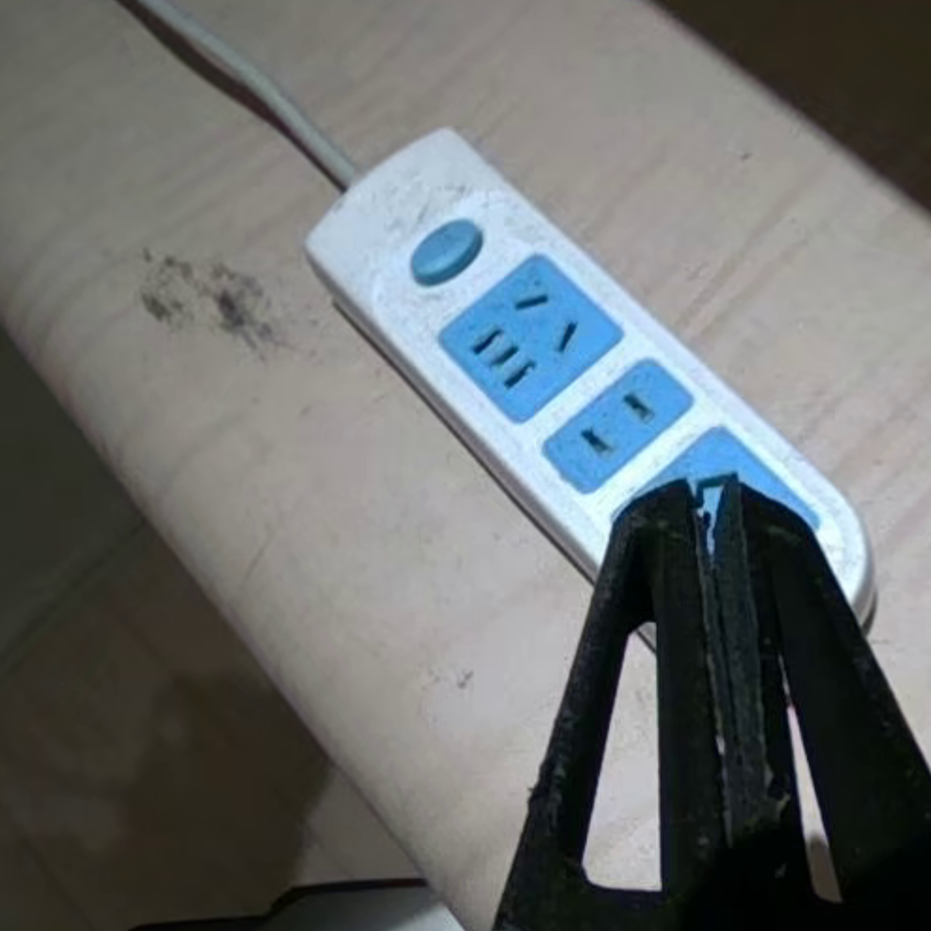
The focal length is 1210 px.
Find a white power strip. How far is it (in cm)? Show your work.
Pixel: (589, 409)
Edges: (518, 501), (672, 336)
Size in pixels = √((672 − 518)² + (501 − 336)²) = 226 px
True size ≈ 5.6 cm
Depth = focal length × true size ÷ size in pixels = 1210 × 5.6 ÷ 226 = 30.0 cm
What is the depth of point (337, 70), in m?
0.383
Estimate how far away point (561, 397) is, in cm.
29.2
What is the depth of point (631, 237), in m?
0.338
